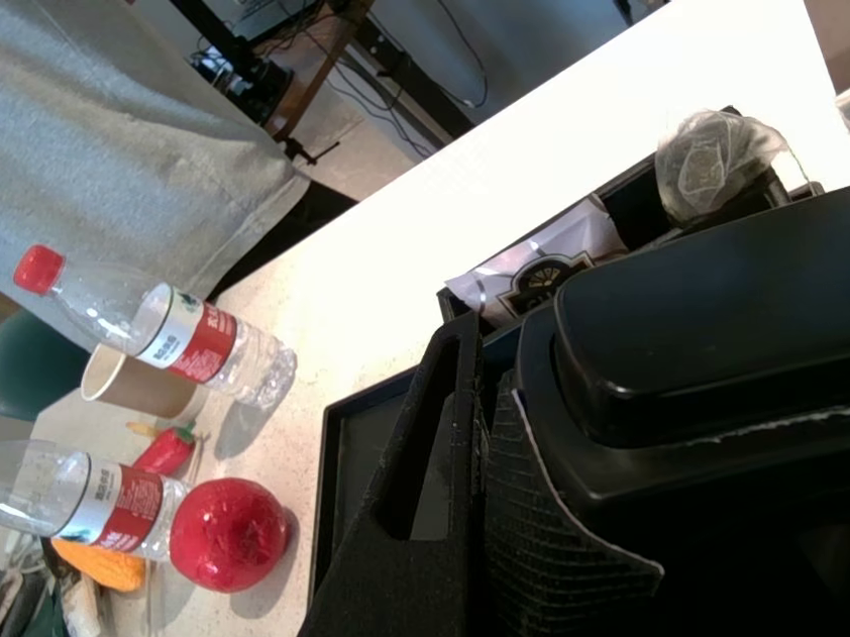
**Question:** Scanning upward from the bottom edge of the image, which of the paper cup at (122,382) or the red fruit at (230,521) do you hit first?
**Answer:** The red fruit.

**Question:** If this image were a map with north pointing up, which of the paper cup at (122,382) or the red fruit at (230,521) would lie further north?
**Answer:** The paper cup.

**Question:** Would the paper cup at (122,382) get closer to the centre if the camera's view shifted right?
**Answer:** No.

